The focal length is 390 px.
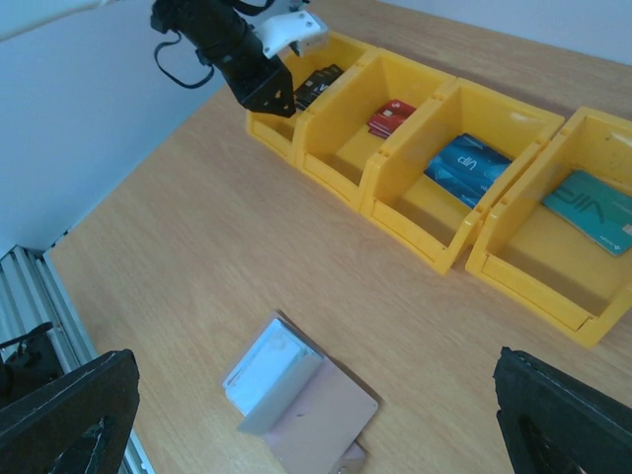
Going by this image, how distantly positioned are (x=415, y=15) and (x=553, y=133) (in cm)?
36.6

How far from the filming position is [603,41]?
1.469ft

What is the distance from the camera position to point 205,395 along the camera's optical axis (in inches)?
17.22

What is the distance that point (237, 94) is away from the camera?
1.484 feet

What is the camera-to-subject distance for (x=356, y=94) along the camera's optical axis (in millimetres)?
497

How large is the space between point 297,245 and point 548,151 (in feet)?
0.939

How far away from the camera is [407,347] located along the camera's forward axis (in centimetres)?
38.8

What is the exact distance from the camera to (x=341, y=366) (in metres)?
0.403

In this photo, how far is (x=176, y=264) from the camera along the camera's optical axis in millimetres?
544

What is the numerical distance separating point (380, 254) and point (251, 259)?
16.8cm

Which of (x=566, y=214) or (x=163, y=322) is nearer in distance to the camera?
(x=566, y=214)

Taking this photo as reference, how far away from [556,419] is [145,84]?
766 millimetres

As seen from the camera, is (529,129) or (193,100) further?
(193,100)

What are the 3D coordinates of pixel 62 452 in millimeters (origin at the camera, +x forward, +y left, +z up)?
(71, 46, -40)

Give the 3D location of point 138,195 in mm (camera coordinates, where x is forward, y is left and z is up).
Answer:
(645, 291, 65)

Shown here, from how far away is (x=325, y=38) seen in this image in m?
0.456

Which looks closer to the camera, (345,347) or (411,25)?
(345,347)

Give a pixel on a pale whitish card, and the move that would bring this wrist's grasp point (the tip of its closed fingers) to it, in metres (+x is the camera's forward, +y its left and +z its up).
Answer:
(269,367), offset (0.319, 0.048, -0.109)
